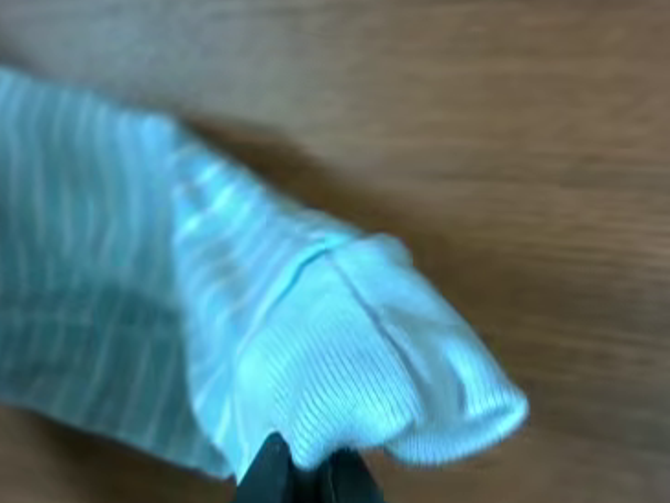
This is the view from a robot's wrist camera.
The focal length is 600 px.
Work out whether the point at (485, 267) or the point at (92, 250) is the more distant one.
The point at (92, 250)
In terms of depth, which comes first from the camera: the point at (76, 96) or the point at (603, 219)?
The point at (603, 219)
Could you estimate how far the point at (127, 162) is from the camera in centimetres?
19.0 cm
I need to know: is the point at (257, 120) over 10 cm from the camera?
Yes
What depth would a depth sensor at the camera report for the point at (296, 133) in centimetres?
18.4 cm
